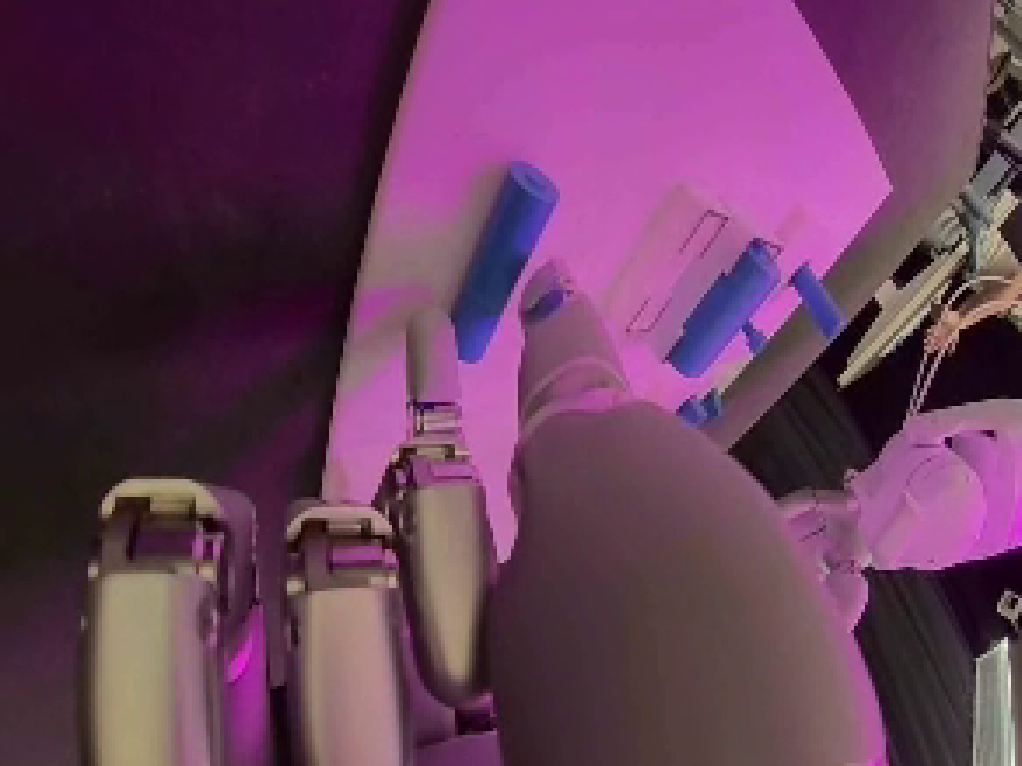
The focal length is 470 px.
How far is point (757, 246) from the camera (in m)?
0.18
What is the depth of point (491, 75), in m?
0.09
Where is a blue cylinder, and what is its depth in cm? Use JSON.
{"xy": [722, 313], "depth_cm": 19.6}
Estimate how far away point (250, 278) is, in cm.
9.8
